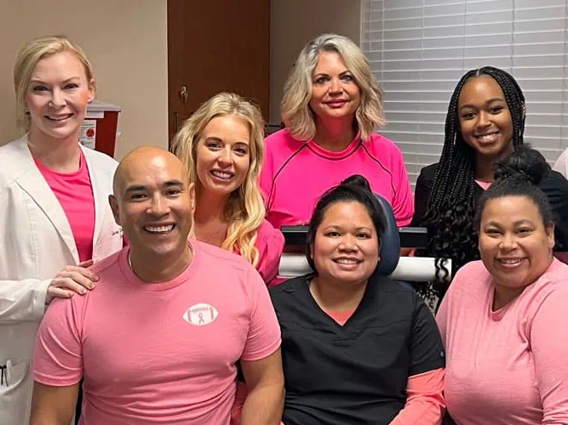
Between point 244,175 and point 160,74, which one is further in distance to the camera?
point 160,74

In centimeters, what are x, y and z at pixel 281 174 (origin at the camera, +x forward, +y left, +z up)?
(246, 1, 13)

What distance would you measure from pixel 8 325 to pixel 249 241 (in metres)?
0.69

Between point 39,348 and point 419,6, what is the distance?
10.2 feet

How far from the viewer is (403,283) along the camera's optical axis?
6.67 ft

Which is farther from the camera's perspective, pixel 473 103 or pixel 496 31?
pixel 496 31

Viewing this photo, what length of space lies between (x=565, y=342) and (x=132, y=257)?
103 cm

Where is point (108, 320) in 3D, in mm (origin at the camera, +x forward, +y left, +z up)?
(1658, 409, -253)

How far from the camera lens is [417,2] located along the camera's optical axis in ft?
13.2

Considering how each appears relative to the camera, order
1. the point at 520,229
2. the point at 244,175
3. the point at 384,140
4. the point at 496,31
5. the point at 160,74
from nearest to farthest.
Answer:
the point at 520,229, the point at 244,175, the point at 384,140, the point at 160,74, the point at 496,31

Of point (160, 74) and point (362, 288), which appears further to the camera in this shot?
point (160, 74)

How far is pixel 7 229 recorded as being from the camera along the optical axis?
184cm

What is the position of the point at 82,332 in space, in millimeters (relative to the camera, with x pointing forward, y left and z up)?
(1644, 467, -279)

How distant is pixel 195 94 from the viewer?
4.29 m

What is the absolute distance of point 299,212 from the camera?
7.97 feet

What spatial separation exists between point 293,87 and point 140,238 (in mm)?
1104

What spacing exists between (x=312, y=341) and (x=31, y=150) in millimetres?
922

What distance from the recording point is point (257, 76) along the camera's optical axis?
4675 millimetres

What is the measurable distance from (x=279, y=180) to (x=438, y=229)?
1.84 feet

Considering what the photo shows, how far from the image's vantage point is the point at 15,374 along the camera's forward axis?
1.89 m

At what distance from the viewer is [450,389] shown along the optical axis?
5.88 ft

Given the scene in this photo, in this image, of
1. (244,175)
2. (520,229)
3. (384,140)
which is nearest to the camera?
(520,229)

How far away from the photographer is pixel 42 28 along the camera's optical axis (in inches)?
108
